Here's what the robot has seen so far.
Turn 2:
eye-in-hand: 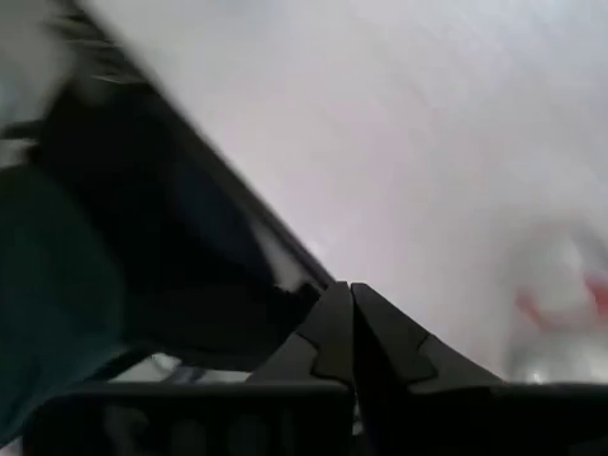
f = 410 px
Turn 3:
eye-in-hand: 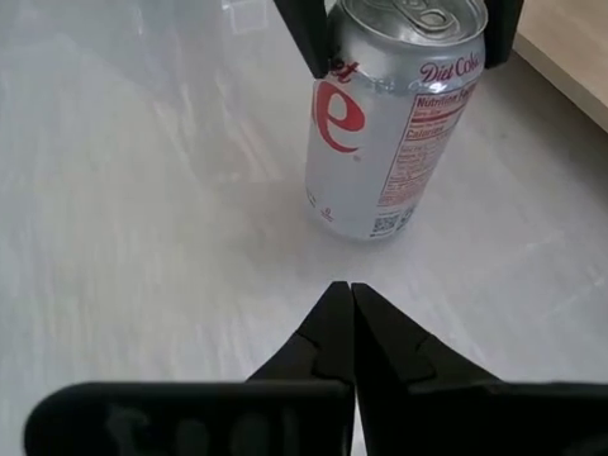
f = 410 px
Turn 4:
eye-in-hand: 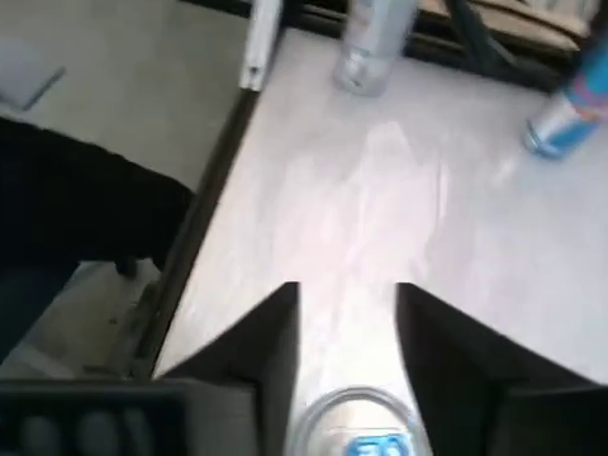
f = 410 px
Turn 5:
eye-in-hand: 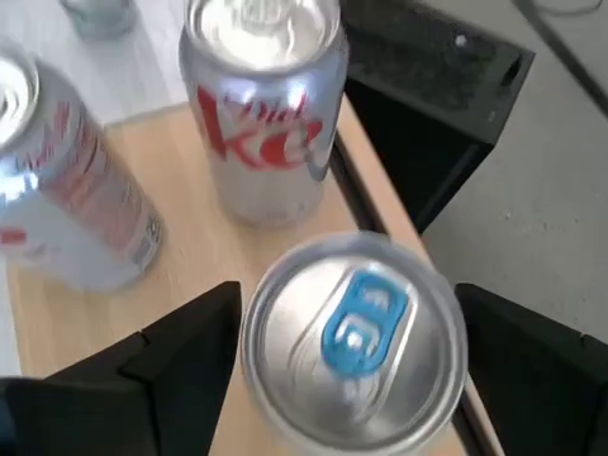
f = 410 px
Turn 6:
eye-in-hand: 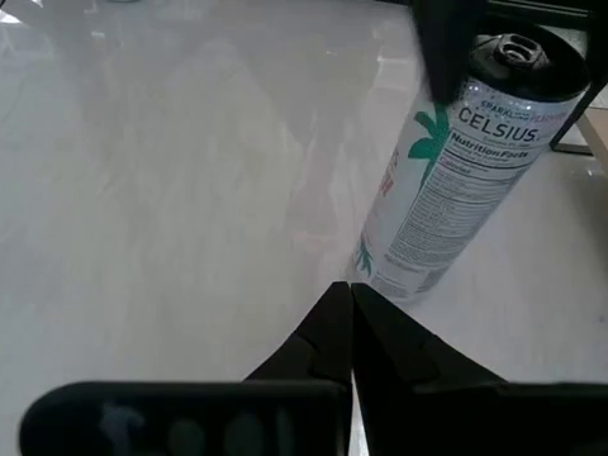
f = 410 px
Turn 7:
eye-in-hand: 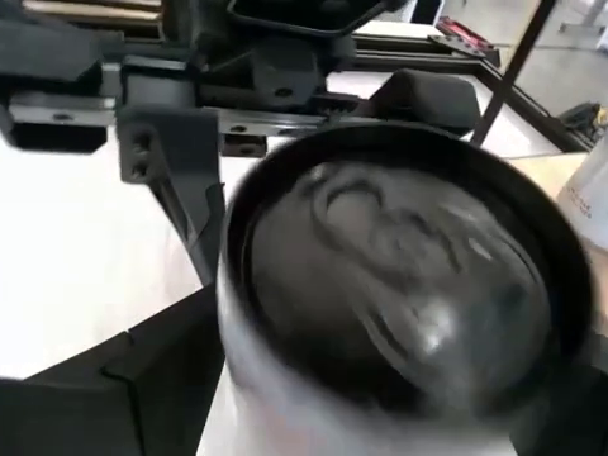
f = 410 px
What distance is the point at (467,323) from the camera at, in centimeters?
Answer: I'd estimate 7.4 cm.
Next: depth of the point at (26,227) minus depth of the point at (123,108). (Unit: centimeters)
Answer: I'd say 12.3 cm.
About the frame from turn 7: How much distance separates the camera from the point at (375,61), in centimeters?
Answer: It's about 49.1 cm away.
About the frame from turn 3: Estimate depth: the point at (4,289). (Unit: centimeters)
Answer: Close to 21.4 cm.
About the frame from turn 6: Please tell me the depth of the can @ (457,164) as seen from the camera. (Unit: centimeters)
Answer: It's roughly 16.4 cm from the lens.
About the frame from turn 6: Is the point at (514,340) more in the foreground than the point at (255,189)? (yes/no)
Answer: yes
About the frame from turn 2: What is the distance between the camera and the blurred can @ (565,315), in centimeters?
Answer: 21.1 cm or so.
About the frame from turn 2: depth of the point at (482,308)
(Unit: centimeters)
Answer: About 23.0 cm.
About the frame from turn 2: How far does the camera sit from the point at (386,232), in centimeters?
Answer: About 24.2 cm from the camera.
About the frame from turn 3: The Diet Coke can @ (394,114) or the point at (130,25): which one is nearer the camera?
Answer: The Diet Coke can @ (394,114).
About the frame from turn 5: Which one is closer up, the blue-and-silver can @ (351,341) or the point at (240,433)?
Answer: The nearer one is the blue-and-silver can @ (351,341).
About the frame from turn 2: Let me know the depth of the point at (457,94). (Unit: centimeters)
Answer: 20.2 cm.
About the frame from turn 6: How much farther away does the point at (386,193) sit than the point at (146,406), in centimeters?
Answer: Depth difference is 16.9 cm.
